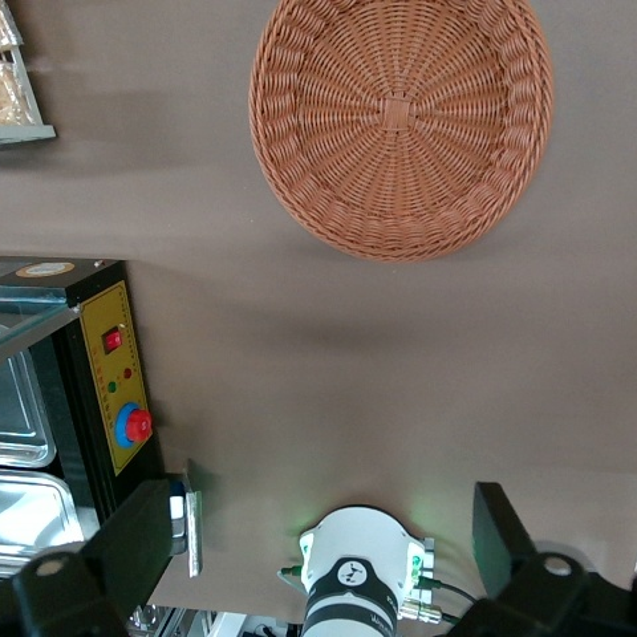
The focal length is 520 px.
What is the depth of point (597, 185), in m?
0.552
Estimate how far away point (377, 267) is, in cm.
61.6
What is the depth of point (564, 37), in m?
0.503
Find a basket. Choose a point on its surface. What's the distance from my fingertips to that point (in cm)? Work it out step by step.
Where the fingertips would meet: at (326, 490), depth ≈ 16.3 cm
Basket: at (401, 116), depth ≈ 54.1 cm
Ahead = object depth − fingertip depth = 54.1 − 16.3 = 37.8 cm
Right of the fingertips ≈ 5.1 cm
Down from the fingertips ≈ -27.3 cm
Total distance = √(ahead² + right² + down²) = √(37.8² + 5.1² + (-27.3)²) = 46.9 cm
